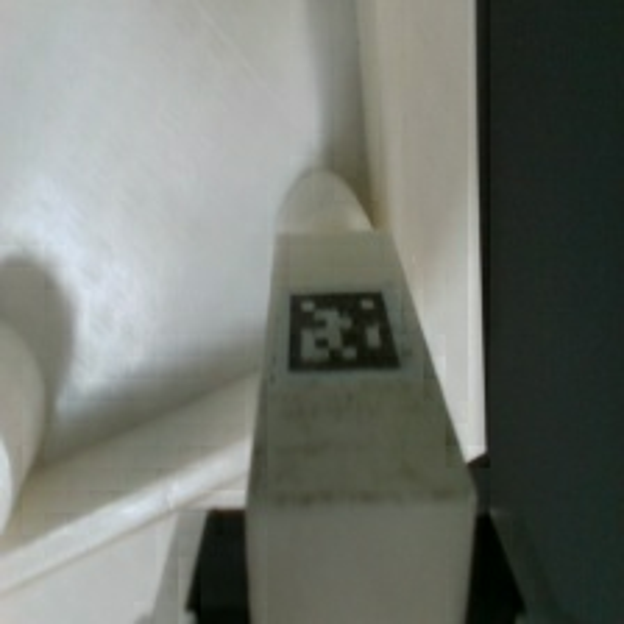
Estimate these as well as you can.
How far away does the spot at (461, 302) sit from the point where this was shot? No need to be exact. 13 centimetres
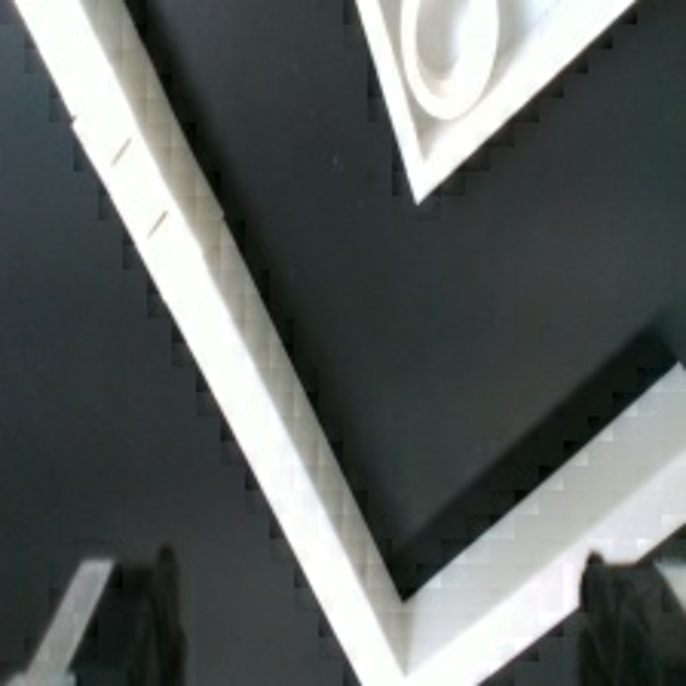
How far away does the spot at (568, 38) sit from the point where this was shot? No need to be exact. 16 centimetres
